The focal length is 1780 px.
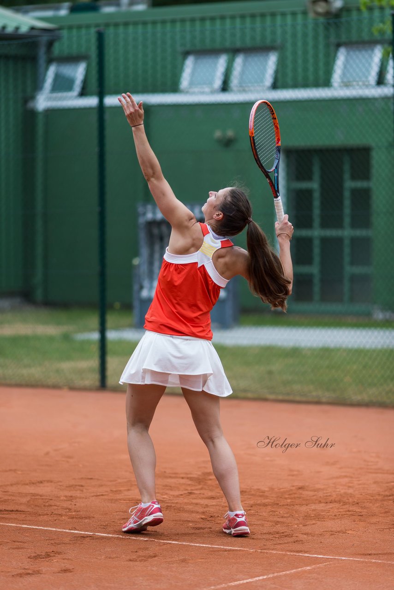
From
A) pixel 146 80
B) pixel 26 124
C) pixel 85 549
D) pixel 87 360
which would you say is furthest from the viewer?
pixel 26 124

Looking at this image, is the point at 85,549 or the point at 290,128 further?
the point at 290,128

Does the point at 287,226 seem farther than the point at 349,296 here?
No

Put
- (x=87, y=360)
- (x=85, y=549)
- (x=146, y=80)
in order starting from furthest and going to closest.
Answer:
(x=146, y=80)
(x=87, y=360)
(x=85, y=549)

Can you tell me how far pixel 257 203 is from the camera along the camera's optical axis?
29.7m

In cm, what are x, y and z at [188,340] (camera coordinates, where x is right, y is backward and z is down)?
(-4, -857, 22)

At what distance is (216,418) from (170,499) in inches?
62.6

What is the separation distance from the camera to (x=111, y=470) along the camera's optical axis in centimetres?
1178

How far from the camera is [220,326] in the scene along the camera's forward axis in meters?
27.2

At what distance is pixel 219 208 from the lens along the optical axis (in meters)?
8.72

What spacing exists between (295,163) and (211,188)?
2143 mm

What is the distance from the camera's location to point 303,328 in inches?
1014

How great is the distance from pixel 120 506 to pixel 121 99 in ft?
8.57

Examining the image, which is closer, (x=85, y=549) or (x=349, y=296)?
(x=85, y=549)

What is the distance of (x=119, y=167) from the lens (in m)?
32.7

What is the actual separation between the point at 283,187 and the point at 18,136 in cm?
626

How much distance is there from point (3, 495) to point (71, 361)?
37.8ft

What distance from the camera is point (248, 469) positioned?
11.8 metres

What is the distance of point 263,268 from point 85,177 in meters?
24.3

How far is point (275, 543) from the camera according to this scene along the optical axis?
8.47 m

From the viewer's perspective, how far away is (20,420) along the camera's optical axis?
15.2 meters

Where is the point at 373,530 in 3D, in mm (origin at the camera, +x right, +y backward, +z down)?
(895, -9047, 1197)

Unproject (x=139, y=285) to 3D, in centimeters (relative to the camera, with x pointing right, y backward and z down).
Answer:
(-88, -2723, -15)
